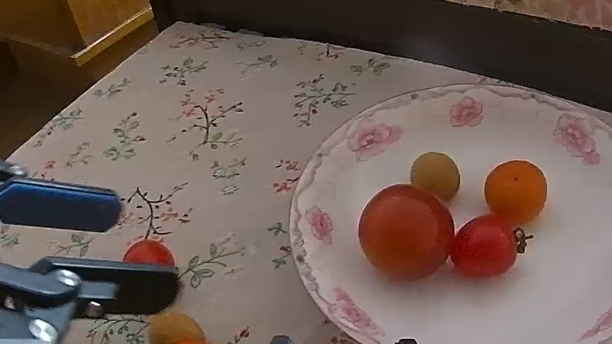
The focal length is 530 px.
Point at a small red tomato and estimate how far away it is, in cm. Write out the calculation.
Location: (486, 245)
Endpoints: (452, 264), (513, 234)
Span in pixels = √((513 − 452)² + (264 − 234)²) = 68 px
True span ≈ 3.1 cm
Distance = focal length × true span / span in pixels = 530 × 3.1 / 68 = 24.2 cm
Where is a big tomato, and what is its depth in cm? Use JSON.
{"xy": [406, 231], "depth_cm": 22.6}
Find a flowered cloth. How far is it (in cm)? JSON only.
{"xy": [196, 106], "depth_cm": 37.8}
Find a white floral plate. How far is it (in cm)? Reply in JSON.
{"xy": [592, 254], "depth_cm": 23.8}
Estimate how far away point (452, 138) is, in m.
0.298
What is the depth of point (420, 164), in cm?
27.2
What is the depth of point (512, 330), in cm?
22.2
